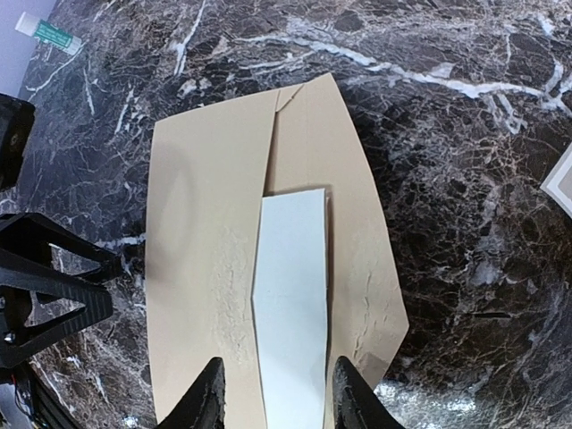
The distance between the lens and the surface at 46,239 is 6.4 inches.
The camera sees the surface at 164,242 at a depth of 7.1 inches.
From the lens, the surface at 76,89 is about 10.5 inches away.
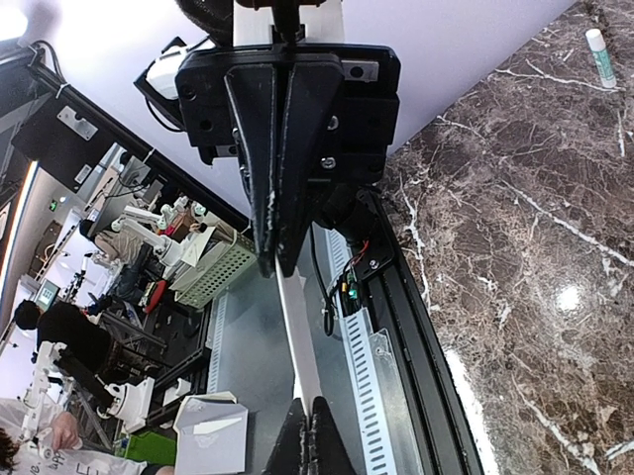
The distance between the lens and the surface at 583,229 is 11.2 inches.
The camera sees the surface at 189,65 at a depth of 4.9 inches.
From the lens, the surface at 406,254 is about 18.9 inches away.
